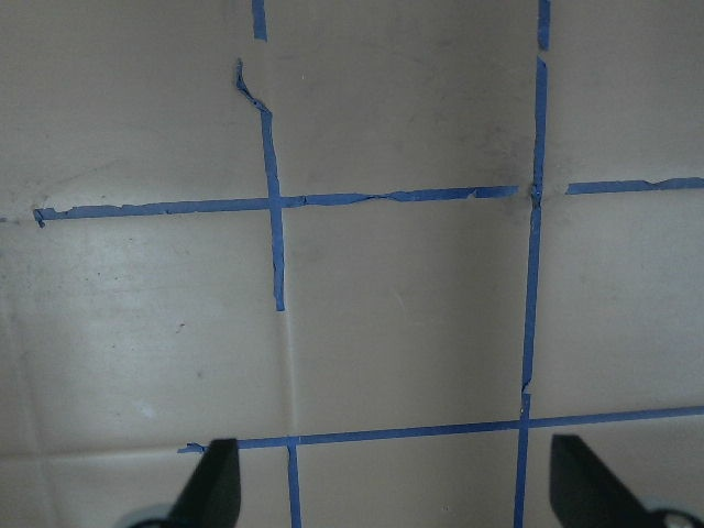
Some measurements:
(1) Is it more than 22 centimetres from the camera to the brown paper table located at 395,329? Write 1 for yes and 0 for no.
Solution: 1
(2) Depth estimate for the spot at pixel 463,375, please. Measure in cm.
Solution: 50 centimetres
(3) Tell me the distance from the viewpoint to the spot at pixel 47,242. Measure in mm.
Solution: 442 millimetres
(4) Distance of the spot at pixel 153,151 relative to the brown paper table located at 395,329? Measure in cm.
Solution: 27 centimetres
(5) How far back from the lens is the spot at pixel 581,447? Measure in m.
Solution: 0.14 metres
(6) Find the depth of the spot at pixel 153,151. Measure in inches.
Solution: 17 inches
